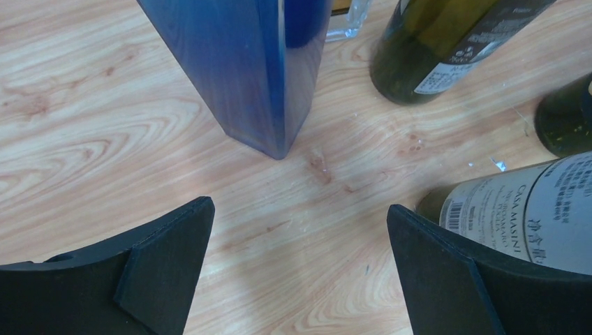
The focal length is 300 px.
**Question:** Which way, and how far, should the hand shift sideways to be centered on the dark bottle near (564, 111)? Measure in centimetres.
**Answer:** 22.8 cm right, more or less.

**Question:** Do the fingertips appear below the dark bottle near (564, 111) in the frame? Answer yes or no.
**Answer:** Yes.

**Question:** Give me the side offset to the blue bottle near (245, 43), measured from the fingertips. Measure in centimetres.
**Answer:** 1.9 cm left or so.

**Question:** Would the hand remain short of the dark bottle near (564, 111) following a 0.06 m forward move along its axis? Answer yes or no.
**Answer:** yes

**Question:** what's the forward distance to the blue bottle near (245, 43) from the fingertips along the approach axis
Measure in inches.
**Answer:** Something like 0.6 in.

